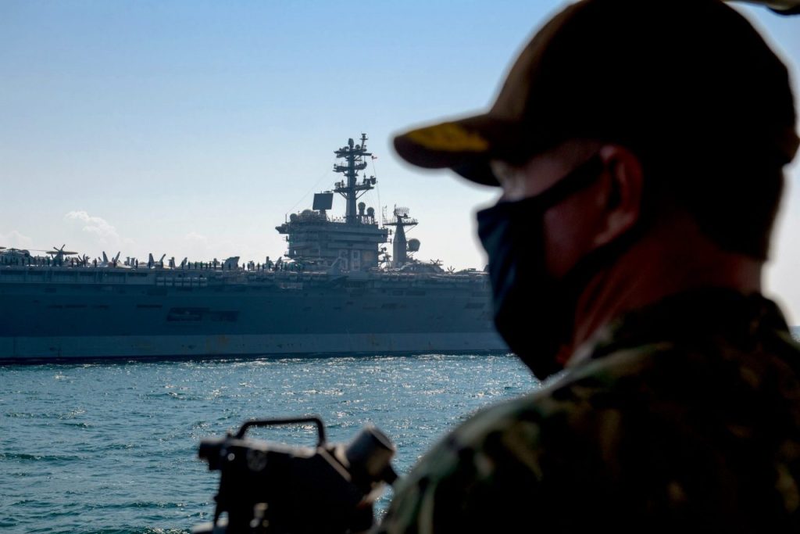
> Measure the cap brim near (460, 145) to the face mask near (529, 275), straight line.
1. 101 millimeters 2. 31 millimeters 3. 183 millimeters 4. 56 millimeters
1
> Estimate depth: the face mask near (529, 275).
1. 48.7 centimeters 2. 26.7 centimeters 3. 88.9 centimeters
3
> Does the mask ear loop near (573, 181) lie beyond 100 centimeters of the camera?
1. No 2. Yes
1
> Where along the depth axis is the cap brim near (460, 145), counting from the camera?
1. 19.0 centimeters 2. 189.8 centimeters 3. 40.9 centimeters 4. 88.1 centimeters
4
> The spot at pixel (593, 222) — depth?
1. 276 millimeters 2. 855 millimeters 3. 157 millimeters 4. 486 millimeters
2
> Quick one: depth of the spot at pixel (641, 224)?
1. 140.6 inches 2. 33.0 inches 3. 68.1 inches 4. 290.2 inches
2
